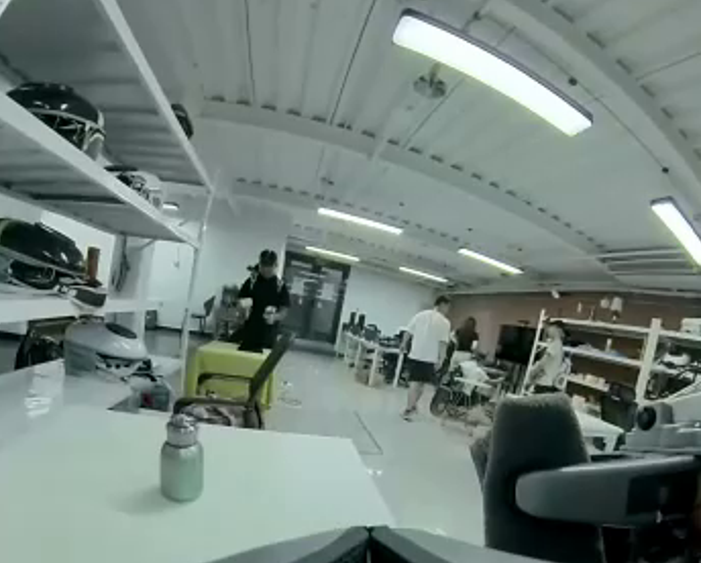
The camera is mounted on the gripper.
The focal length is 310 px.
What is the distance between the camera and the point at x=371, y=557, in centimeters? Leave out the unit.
7.6
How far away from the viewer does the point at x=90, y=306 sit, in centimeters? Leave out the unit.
85.8
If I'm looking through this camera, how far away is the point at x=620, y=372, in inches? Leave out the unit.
124.7
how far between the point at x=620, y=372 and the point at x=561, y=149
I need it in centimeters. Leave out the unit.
297.8
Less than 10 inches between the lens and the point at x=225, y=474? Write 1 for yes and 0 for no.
0
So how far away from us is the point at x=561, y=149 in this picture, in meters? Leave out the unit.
2.370
